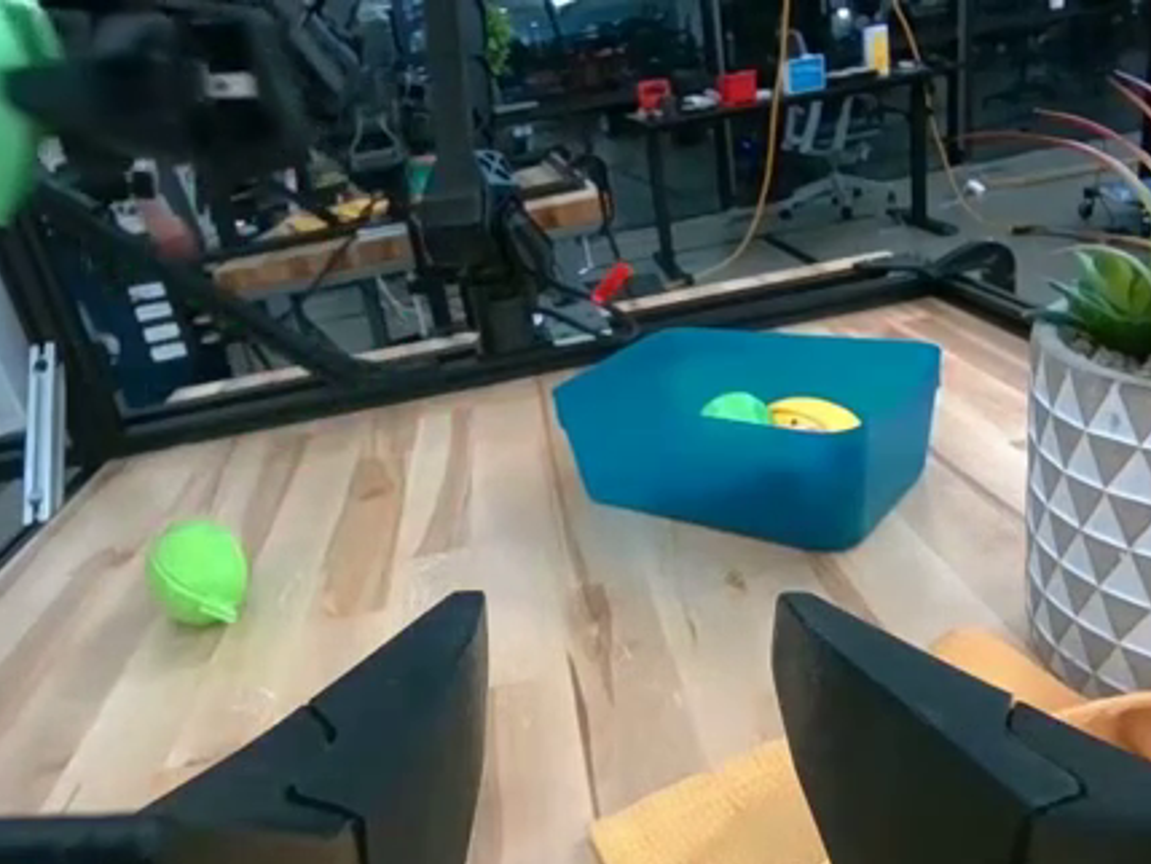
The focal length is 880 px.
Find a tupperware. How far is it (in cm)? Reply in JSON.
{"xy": [749, 427], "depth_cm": 40.9}
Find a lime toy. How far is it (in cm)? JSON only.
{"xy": [197, 570], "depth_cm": 45.7}
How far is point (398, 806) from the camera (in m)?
0.07
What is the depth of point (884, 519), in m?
0.44
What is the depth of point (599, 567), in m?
0.45
